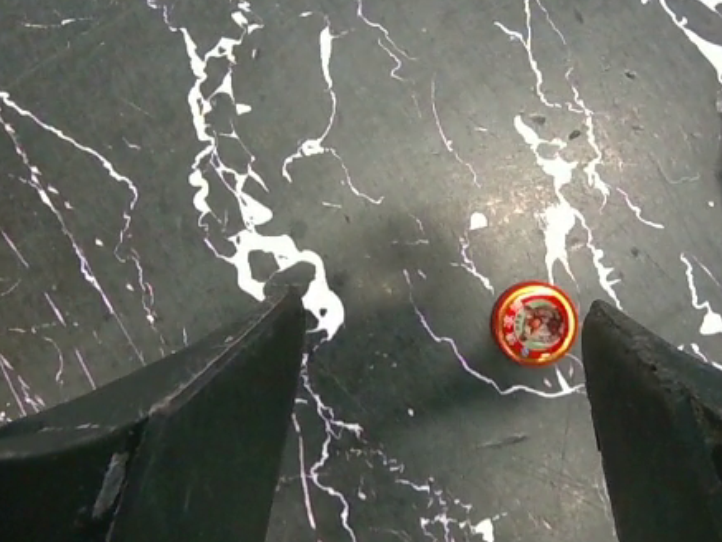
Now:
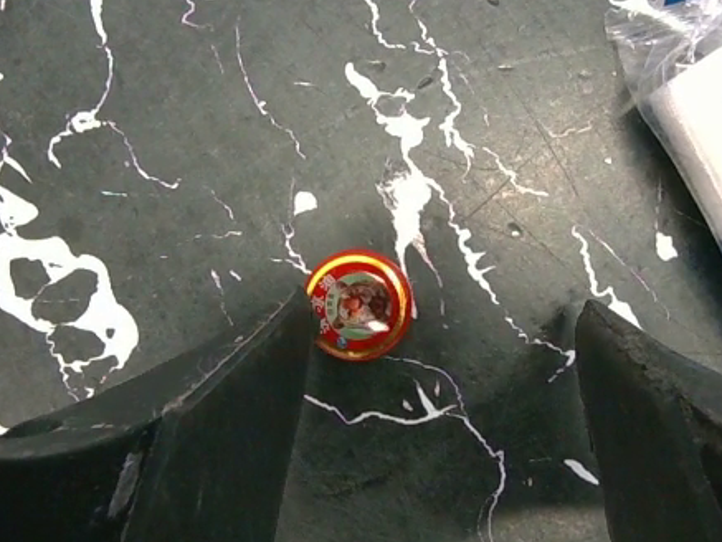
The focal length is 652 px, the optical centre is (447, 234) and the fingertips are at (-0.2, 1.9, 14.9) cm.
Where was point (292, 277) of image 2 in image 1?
[465, 279]
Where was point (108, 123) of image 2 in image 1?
[330, 149]
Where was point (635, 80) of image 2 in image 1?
out of view
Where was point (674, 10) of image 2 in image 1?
out of view
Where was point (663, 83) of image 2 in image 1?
out of view
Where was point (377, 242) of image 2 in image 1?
[531, 255]
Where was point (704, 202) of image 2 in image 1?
out of view
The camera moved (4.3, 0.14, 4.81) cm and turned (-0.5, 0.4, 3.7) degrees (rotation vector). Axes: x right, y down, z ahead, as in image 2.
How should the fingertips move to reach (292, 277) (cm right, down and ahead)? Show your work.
Same point in image 1: (465, 279)
Lens distortion: small
Corrected for the turn = (465, 279) rotated by (0.5, -0.4, -3.7) degrees = (463, 272)
Disparity in x = 463 - 292 = 171 px
Pixels from centre = 463 - 447 = 16 px
Depth = (focal length * move right - pixels from centre * move ahead) / disparity = (652 * 4.3 - 16 * 4.81) / 171 = (2803.6 - 76.96) / 171 = 2726.64 / 171 = 15.9 cm
Right of the camera = (x - centre x) * depth / focal length = (292 - 447) * 15.9 / 652 = -3.8 cm
Down from the camera = (y - centre y) * depth / focal length = (277 - 234) * 15.9 / 652 = 1.0 cm
From the fingertips = (right, down, depth) - fingertips = (-3.8, 1.0, 15.9) - (-0.2, 1.9, 14.9) = (-3.6, -0.9, 1.0) cm
Between the fingers? maybe
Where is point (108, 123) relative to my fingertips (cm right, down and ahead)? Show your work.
Same point in image 1: (330, 149)
Lens distortion: small
Corrected for the turn = (330, 149) rotated by (0.5, -0.4, -3.7) degrees = (320, 151)
Disparity in x = 320 - 108 = 212 px
Pixels from centre = 320 - 447 = -127 px
Depth = (focal length * move right - pixels from centre * move ahead) / disparity = (652 * 4.3 - (-127) * 4.81) / 212 = (2803.6 - (-610.87)) / 212 = 3414.47 / 212 = 16.1 cm
Right of the camera = (x - centre x) * depth / focal length = (108 - 447) * 16.1 / 652 = -8.4 cm
Down from the camera = (y - centre y) * depth / focal length = (123 - 234) * 16.1 / 652 = -2.7 cm
From the fingertips = (right, down, depth) - fingertips = (-8.4, -2.7, 16.1) - (-0.2, 1.9, 14.9) = (-8.2, -4.6, 1.2) cm
Between the fingers? no
